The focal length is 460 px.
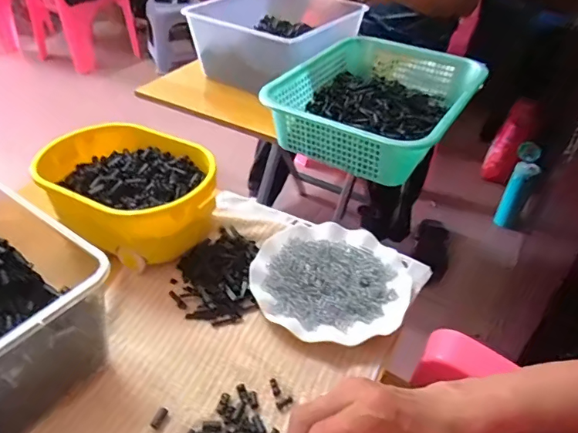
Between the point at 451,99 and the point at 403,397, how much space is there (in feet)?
2.51

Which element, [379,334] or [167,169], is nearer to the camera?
[379,334]

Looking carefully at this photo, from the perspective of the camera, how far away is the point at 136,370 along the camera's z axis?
46.9cm

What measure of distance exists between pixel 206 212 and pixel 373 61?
0.63 m

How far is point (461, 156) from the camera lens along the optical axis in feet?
5.85

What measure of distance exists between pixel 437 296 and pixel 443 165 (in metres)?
0.53

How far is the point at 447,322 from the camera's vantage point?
1420mm

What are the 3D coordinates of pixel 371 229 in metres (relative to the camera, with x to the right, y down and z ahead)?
(0.236, 0.037, 1.335)

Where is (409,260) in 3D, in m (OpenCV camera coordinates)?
(0.155, 0.057, 0.601)

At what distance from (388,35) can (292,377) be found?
1.24 metres

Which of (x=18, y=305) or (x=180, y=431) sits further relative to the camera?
(x=18, y=305)

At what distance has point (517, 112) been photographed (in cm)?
170.3

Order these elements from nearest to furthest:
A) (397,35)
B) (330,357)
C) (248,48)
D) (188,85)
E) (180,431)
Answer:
(180,431) → (330,357) → (248,48) → (188,85) → (397,35)

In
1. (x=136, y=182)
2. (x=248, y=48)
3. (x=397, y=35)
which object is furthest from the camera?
(x=397, y=35)

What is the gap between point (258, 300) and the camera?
518 mm

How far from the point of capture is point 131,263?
570mm

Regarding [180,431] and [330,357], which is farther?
[330,357]

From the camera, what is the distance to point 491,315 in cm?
139.1

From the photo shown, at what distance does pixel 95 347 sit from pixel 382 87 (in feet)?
2.22

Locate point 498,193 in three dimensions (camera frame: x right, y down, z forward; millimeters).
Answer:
(744, -84, 1665)

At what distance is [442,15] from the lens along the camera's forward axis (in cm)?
133.3

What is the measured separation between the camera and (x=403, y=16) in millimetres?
1349

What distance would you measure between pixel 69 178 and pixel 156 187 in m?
0.15
